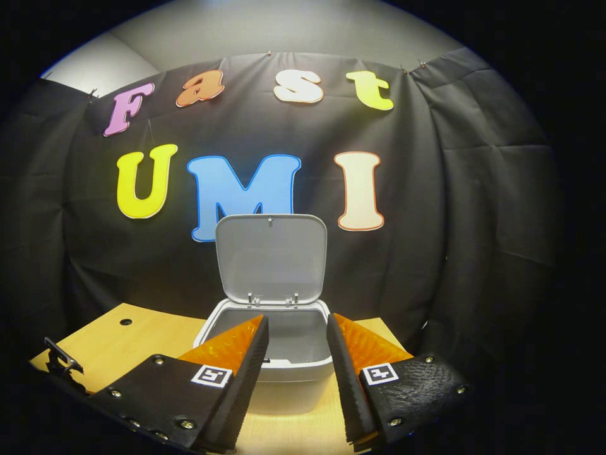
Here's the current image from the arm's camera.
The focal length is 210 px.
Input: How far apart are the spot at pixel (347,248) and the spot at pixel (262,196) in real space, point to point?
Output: 339 mm
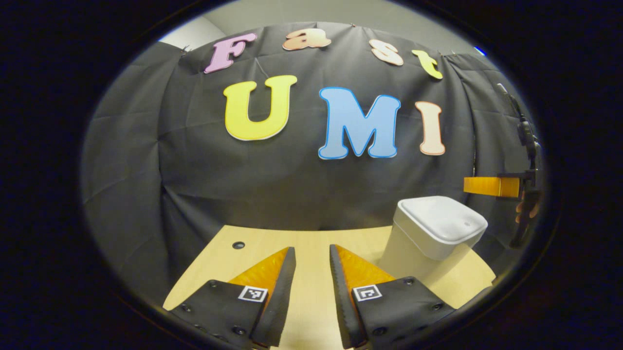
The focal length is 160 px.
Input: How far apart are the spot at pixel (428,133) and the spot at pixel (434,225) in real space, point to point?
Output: 595 mm
